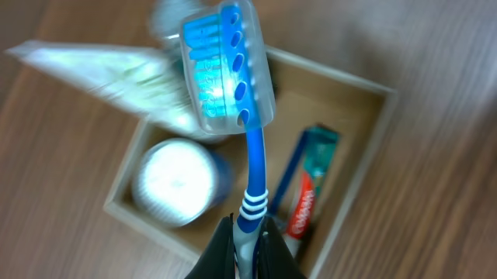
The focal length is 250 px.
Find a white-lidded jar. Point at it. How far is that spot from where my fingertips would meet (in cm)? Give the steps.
Where the fingertips would meet: at (246, 229), depth ≈ 9.5 cm
White-lidded jar: at (175, 182), depth ≈ 23.7 cm
Forward = object depth - fingertip depth = 23.7 - 9.5 = 14.2 cm
Right of the fingertips ≈ -6.9 cm
Down from the fingertips ≈ 0.6 cm
Distance = √(forward² + right² + down²) = √(14.2² + (-6.9)² + 0.6²) = 15.8 cm
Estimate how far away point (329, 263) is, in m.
0.28
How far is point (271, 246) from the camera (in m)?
0.07
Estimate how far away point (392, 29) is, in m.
0.29
